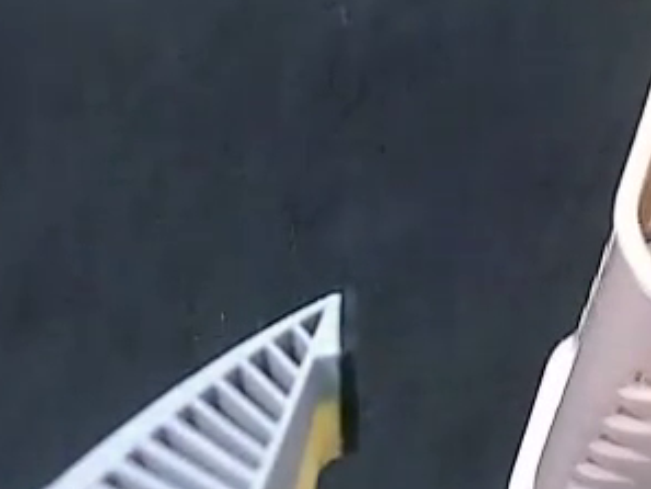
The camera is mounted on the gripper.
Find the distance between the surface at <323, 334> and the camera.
About 12.3 centimeters.
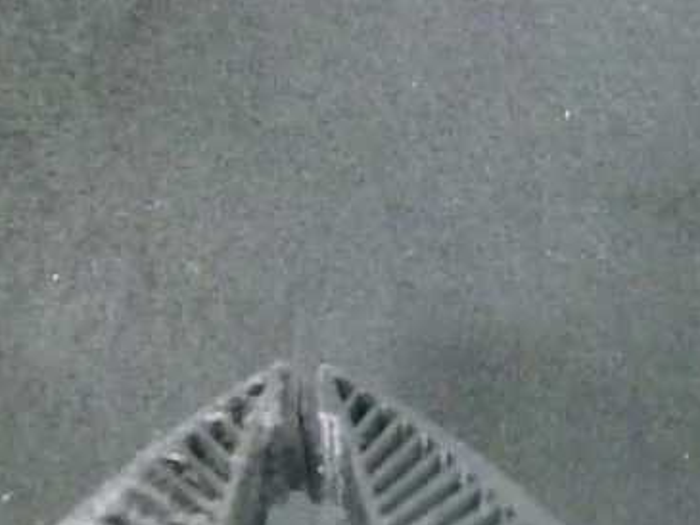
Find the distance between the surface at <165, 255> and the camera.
About 18.1 centimeters.
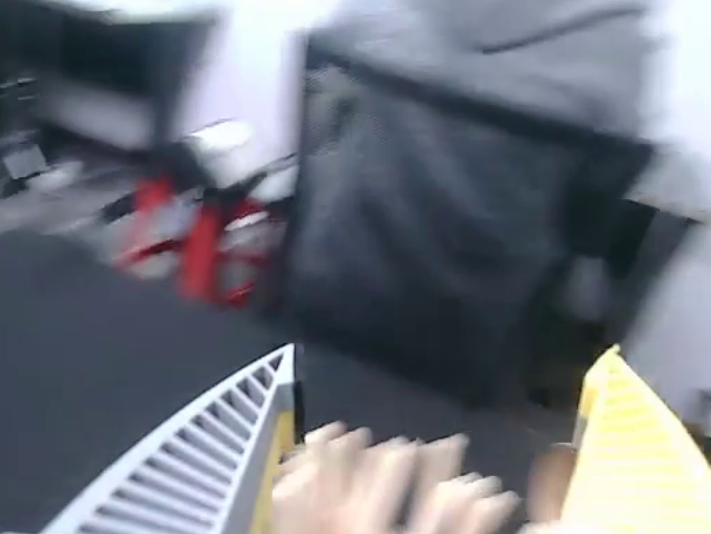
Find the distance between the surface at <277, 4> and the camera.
About 198.3 centimeters.
